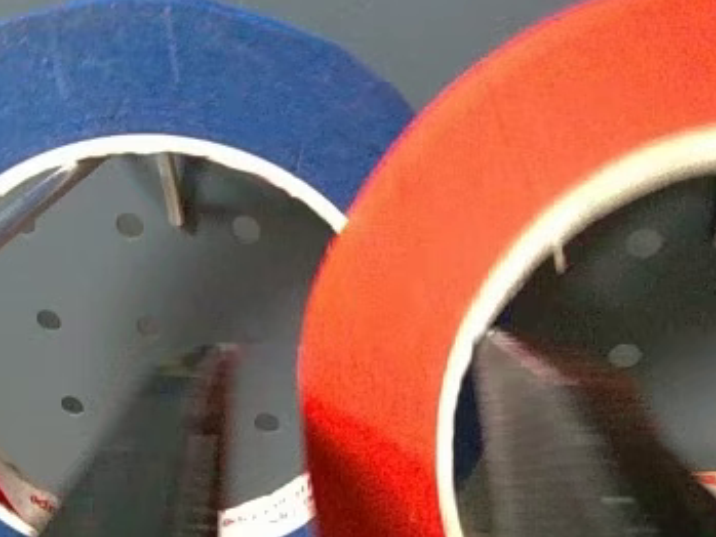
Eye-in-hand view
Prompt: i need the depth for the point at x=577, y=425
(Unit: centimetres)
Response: Around 7.9 centimetres.

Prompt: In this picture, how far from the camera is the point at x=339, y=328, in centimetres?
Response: Around 10.3 centimetres.

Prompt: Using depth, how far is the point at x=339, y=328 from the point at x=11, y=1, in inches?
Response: Somewhere around 3.7 inches.

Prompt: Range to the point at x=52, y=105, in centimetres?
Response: Approximately 11.8 centimetres.

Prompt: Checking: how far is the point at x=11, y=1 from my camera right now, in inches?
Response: Somewhere near 5.7 inches.

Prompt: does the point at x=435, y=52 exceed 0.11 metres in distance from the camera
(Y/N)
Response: Y

